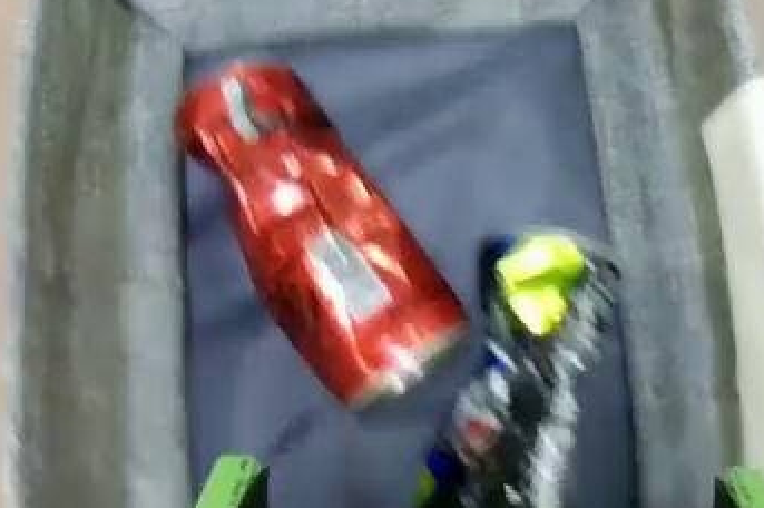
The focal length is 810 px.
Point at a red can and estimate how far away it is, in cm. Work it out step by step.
Pixel: (315, 232)
Edges: (250, 272), (373, 183)
Apparent size = √((373 - 250)² + (272 - 183)²) = 152 px
Physical size ≈ 5.0 cm
Depth = focal length · physical size / apparent size = 810 · 5.0 / 152 = 26.6 cm
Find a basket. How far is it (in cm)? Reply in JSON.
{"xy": [59, 292], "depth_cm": 23.1}
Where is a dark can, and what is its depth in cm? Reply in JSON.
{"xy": [517, 393], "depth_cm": 24.6}
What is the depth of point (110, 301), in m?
0.27
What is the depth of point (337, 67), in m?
0.32
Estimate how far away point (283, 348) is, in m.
0.29
